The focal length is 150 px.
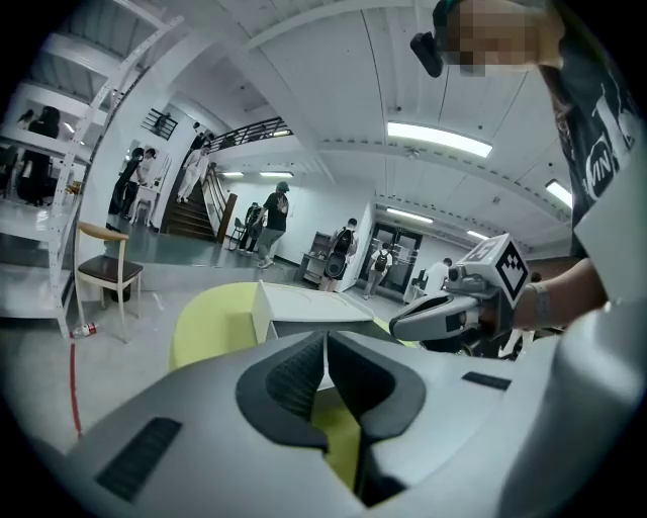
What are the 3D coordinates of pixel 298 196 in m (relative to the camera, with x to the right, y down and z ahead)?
(-0.668, -1.701, 3.962)

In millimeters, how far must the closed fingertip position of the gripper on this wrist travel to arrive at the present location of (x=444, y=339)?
134

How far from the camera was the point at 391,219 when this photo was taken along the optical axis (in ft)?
16.357

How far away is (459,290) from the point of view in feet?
0.525

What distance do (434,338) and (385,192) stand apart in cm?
425.2

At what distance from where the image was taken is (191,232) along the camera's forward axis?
2740mm

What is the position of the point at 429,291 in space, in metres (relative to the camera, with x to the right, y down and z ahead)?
(2.012, 0.625, 2.533)

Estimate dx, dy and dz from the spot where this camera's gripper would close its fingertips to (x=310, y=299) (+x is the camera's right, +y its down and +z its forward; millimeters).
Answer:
(-35, 37, 220)

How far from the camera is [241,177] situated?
15.589 feet

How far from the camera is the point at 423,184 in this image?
2.660 m

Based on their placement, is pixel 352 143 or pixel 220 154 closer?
pixel 352 143

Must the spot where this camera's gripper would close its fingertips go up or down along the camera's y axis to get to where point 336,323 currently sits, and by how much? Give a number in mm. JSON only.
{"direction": "down", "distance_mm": 72}

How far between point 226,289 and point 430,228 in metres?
5.693

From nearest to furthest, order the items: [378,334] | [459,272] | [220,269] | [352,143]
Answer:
1. [459,272]
2. [378,334]
3. [220,269]
4. [352,143]

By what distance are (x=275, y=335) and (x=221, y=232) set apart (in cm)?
394.0

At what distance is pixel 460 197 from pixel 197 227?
581.6 cm

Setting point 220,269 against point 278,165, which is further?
point 278,165

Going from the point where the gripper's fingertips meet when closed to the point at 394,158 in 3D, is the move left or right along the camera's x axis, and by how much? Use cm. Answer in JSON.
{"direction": "right", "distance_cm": 112.7}

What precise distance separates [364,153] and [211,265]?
2.820 meters

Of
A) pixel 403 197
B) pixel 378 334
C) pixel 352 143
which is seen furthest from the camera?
pixel 403 197

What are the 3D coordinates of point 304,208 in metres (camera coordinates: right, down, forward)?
(-0.484, -1.317, 3.875)

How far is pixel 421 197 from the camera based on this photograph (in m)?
3.176

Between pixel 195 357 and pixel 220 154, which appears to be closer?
pixel 195 357

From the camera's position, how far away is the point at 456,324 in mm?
119

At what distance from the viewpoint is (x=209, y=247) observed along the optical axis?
8.348 feet

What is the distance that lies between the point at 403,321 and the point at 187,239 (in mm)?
3576

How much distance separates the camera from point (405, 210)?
3565 millimetres
